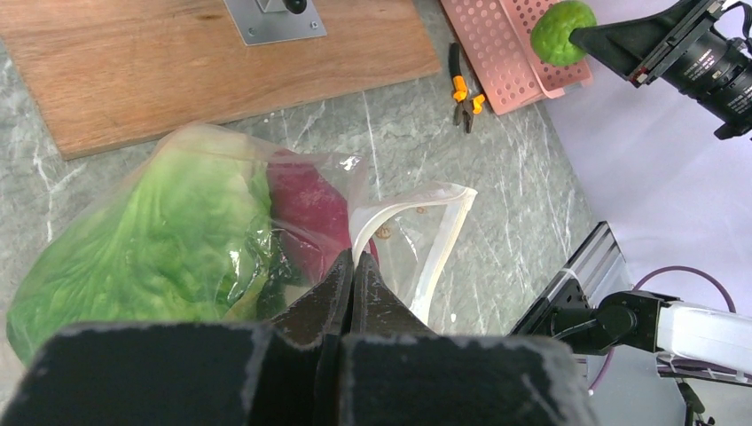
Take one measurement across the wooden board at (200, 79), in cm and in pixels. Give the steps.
Real size ≈ 37.2 cm
Edge pixels: (24, 79), (410, 79)
Size in pixels = 410 - 24 = 386 px
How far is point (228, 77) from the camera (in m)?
0.347
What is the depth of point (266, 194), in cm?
28.6
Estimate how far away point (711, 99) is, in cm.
41.1
